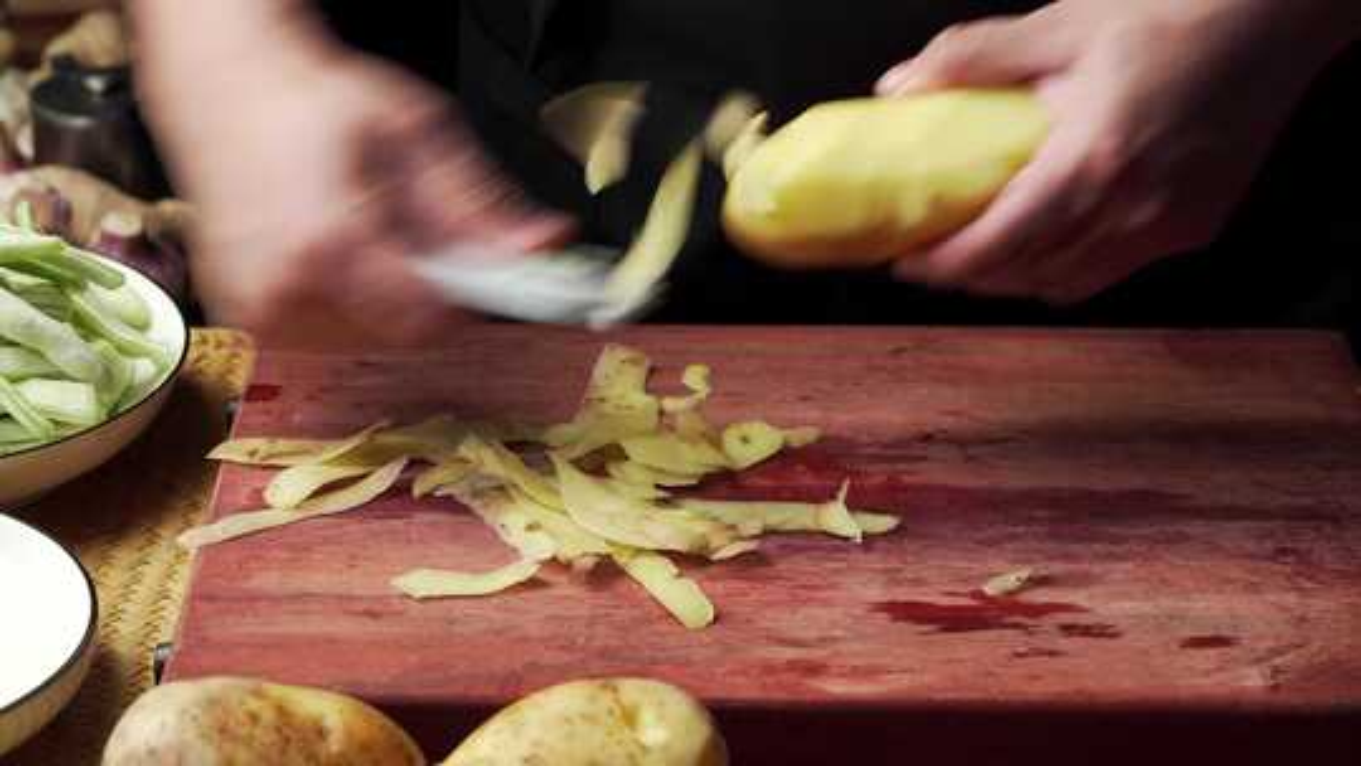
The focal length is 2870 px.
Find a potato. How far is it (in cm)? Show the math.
Location: (878, 175)
Edge pixels: (724, 225), (1047, 122)
Apparent span = √((1047 − 724)² + (225 − 122)²) = 339 px
Real span ≈ 10.5 cm
Distance = focal length × real span ÷ apparent span = 2870 × 10.5 ÷ 339 = 88.9 cm
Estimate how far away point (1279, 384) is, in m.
1.05
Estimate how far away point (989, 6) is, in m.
1.02
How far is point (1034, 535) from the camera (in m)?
0.95
